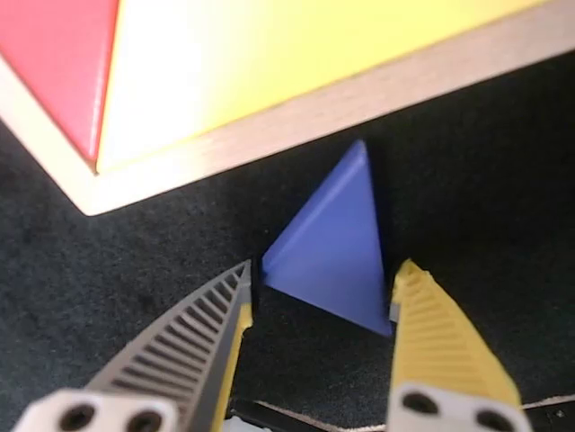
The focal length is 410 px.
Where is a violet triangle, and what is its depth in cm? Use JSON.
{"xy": [333, 243], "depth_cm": 10.5}
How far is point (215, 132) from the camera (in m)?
0.089
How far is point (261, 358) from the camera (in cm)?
14.4
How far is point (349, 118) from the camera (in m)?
0.085
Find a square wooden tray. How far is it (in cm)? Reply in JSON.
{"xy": [296, 121], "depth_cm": 8.6}
